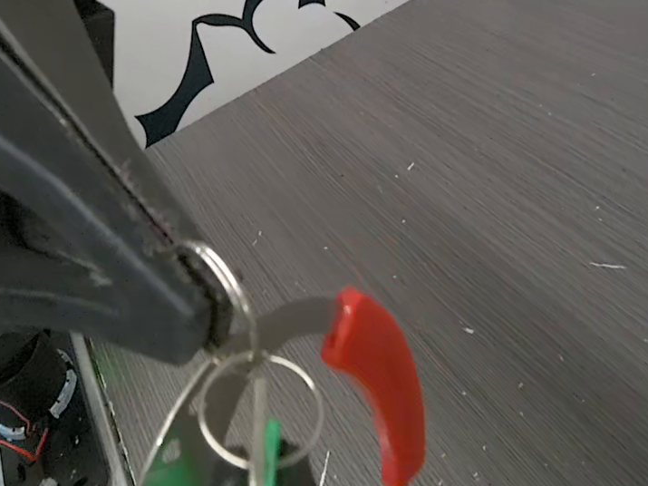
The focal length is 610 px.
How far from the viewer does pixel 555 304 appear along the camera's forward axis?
0.485 m

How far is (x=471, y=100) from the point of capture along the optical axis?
65.1 centimetres

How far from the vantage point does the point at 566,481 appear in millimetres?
410

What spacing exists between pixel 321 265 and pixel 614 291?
0.224 m

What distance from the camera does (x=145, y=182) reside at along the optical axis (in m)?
0.108

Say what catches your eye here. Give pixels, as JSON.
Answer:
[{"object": "keyring", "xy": [294, 312]}]

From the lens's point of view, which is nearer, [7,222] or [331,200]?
[7,222]

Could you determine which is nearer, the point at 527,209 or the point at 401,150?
the point at 527,209

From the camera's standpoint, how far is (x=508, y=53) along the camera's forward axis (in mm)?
692

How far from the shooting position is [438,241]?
0.539 m

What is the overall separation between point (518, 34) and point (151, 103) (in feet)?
1.512

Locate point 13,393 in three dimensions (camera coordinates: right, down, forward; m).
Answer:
(-0.217, 0.095, 0.426)

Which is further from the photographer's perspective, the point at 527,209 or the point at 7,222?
the point at 527,209

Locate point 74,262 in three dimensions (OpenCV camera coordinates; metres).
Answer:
(-0.054, 0.003, 0.127)

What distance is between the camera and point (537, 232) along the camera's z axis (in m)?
0.527

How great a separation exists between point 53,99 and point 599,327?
17.29 inches

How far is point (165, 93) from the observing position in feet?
2.508

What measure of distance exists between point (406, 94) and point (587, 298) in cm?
29.2
